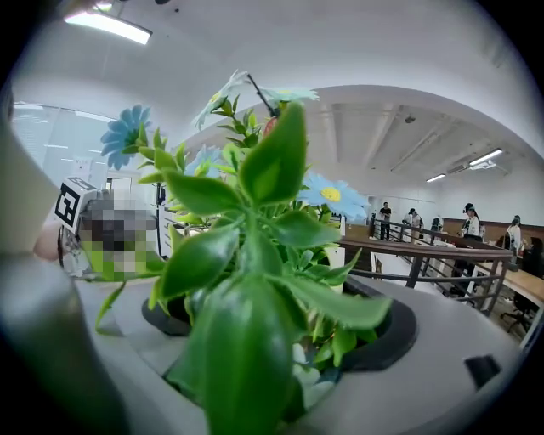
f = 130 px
What's the depth of the surface at (257, 107) in this frame? Measure in cm. Number only. -> 103
how far the surface at (325, 143) from the surface at (257, 107)
Measure in cm. Number only. -> 396
In this picture, how far from the camera is the surface at (229, 120)? Measure in cm. Number only. -> 124
What's the depth of the surface at (206, 129) in this frame? Measure in cm. Number only. -> 140
What's the 3D distance the surface at (229, 120) to the surface at (181, 118)? Measure in cm. Number only. -> 164
How far away from the viewer does the surface at (193, 139) sit? Measure in cm. Number only. -> 164
